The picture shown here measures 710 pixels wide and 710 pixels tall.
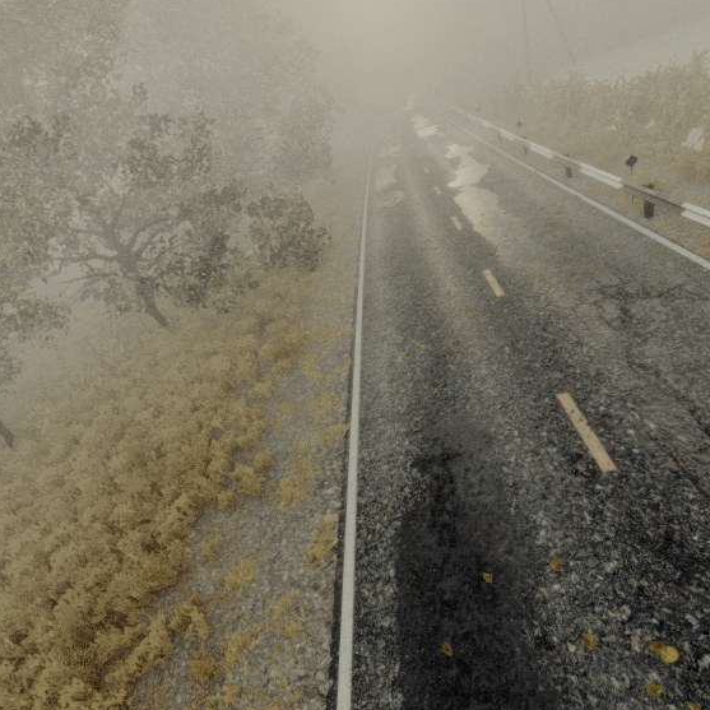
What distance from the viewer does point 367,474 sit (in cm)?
696

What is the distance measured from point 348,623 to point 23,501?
10177mm

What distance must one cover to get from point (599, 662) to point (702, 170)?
1252 centimetres

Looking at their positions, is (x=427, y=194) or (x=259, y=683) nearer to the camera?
(x=259, y=683)

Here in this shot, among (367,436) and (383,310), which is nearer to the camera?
(367,436)

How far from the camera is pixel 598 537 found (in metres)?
4.86

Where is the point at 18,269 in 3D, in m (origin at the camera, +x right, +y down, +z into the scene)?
(-12.28, -3.14, 14.35)

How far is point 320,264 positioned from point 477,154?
11237mm

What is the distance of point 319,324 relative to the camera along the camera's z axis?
1253cm

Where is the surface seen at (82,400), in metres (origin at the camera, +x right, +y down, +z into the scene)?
(-9.51, 1.56, 13.96)

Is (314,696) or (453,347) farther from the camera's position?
(453,347)

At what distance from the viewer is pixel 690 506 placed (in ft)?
15.7

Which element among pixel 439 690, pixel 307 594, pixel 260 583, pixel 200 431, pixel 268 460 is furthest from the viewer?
pixel 200 431

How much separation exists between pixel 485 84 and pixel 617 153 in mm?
28642

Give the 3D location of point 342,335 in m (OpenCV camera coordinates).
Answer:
(-0.38, -0.56, 11.34)

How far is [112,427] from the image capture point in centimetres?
1124

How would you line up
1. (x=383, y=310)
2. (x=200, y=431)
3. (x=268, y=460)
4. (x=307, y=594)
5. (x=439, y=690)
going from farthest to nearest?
(x=383, y=310)
(x=200, y=431)
(x=268, y=460)
(x=307, y=594)
(x=439, y=690)

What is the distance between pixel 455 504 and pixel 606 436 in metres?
2.28

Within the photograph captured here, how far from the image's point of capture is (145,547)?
316 inches

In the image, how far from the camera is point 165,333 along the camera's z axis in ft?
54.4

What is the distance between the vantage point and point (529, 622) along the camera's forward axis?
4.47 metres

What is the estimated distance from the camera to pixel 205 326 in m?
15.4
